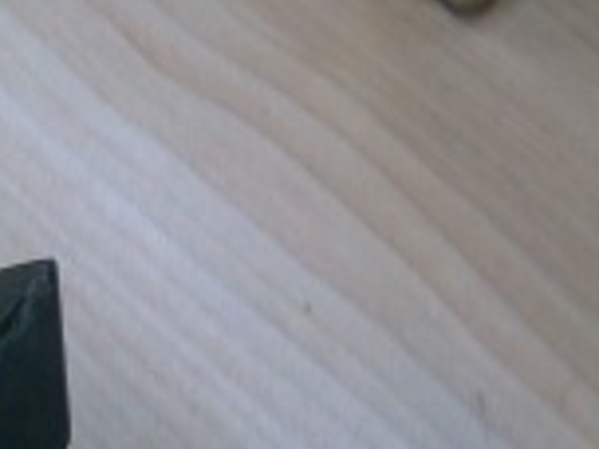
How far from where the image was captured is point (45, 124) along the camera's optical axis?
0.17m

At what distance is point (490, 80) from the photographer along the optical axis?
21.6 centimetres

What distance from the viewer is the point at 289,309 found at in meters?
0.16

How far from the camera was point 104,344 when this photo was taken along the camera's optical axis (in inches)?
5.83

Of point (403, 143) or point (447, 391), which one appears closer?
point (447, 391)

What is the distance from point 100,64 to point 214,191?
0.126 ft

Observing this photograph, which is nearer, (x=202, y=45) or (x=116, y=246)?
(x=116, y=246)

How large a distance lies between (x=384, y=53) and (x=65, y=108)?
80 mm

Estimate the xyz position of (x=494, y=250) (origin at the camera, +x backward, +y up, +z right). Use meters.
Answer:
(-0.186, -0.006, 0.042)

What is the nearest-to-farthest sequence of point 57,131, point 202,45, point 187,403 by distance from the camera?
point 187,403 → point 57,131 → point 202,45

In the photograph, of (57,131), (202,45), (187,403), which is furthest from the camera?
(202,45)

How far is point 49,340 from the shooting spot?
9.1 centimetres

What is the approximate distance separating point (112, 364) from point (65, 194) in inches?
1.42

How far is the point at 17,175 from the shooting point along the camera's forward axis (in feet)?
0.53

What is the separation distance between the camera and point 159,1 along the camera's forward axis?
0.651ft

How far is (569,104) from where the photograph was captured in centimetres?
22.0

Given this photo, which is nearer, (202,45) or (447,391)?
(447,391)

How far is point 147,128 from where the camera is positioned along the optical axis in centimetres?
17.7

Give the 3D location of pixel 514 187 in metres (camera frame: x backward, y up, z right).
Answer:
(-0.199, 0.009, 0.049)

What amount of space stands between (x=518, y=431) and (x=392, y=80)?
88 millimetres

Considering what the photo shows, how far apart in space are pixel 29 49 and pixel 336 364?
92 mm

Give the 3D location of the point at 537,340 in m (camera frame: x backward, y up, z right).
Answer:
(-0.176, -0.024, 0.049)

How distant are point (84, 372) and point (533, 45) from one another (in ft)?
0.49
